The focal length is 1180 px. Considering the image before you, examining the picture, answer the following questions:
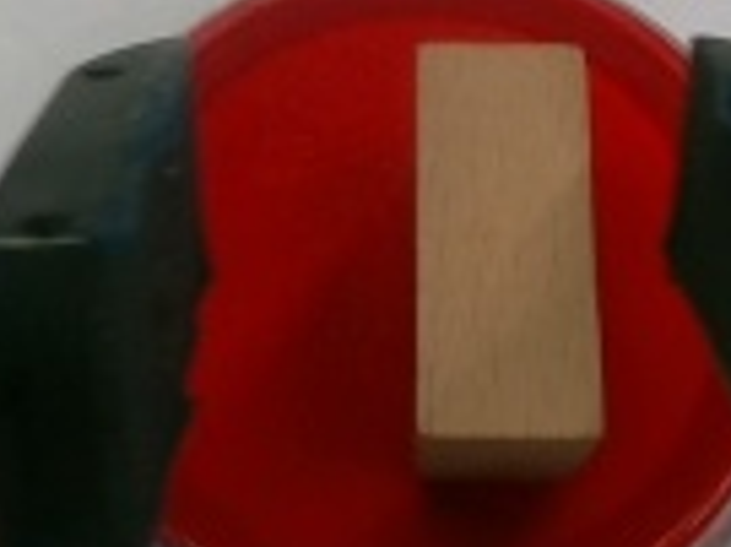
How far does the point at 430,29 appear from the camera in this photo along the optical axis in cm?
13.3

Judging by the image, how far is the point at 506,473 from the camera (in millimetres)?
111

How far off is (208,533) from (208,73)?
5.0 cm

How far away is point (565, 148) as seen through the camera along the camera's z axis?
3.96 inches

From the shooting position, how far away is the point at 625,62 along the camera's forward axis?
13.0 cm

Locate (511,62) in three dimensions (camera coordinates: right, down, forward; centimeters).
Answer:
(1.3, -1.9, 10.4)

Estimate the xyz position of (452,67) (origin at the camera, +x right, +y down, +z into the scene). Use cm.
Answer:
(0.8, -1.8, 10.4)

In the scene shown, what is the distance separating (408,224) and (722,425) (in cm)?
3.8

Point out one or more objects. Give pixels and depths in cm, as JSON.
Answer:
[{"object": "wooden block", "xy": [506, 257], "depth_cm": 9.8}]

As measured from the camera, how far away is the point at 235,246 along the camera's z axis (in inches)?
4.97

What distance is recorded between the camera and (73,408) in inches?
3.03

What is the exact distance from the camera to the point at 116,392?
7.7 cm

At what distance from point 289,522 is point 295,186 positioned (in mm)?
36

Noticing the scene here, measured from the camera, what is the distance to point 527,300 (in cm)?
9.7
